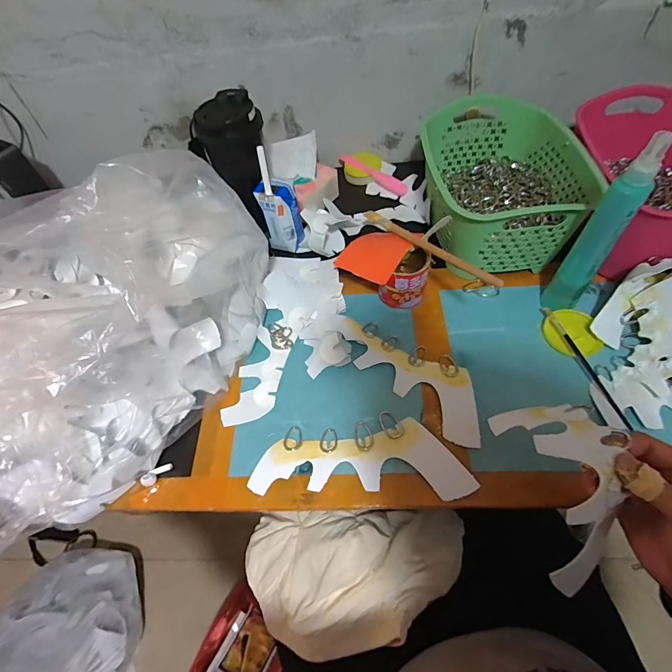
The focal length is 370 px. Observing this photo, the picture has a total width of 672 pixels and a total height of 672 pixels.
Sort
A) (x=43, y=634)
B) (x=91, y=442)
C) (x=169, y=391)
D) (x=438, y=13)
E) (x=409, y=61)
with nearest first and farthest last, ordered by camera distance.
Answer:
(x=91, y=442) → (x=169, y=391) → (x=438, y=13) → (x=409, y=61) → (x=43, y=634)

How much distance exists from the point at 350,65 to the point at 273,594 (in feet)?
2.543

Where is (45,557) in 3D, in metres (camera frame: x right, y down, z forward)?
(-0.820, 0.626, 1.048)

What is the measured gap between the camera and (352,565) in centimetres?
43.8

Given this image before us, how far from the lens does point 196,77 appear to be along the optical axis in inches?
23.29

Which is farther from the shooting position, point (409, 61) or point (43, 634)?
point (43, 634)

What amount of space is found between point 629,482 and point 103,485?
0.458 m

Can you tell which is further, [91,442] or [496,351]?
[496,351]

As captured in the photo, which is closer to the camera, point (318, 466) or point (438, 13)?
point (318, 466)

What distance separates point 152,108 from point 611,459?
785mm

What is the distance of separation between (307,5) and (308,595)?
0.779 metres

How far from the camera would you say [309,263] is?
556 millimetres

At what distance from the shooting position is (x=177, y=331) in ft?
1.439

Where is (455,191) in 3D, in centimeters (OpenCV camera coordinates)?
(19.1, -23.1, 59.4)

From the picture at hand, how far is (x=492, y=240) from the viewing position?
458mm

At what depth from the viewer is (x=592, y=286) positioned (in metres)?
0.507

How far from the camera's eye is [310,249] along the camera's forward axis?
1.875 feet

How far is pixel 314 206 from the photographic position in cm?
62.0

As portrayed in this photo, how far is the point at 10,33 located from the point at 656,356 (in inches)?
37.94

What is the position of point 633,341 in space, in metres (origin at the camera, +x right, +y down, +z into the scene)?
(0.358, 0.006, 0.446)

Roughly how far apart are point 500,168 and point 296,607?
27.09 inches

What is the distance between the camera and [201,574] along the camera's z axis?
0.983m

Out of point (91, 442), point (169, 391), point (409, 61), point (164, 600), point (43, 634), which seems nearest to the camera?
point (91, 442)
